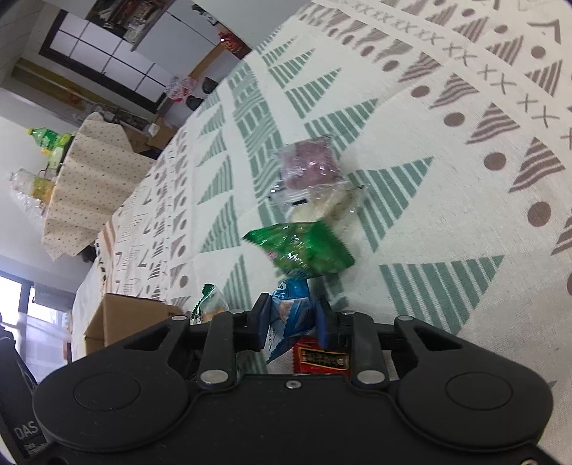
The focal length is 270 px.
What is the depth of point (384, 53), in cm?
21.2
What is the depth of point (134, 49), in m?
1.677
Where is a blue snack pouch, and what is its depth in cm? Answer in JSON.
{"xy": [291, 315], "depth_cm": 12.7}
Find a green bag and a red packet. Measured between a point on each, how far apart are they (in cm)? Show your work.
Green bag: pixel (304, 250), depth ≈ 14.5 cm
Red packet: pixel (320, 360), depth ≈ 14.4 cm
Difference across the image ≈ 6.6 cm
Depth difference = 14.5 - 14.4 = 0.1 cm
Straight-line distance = √(difference across the image² + depth difference²) = √(6.6² + 0.1²) = 6.6 cm
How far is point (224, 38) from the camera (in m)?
1.354
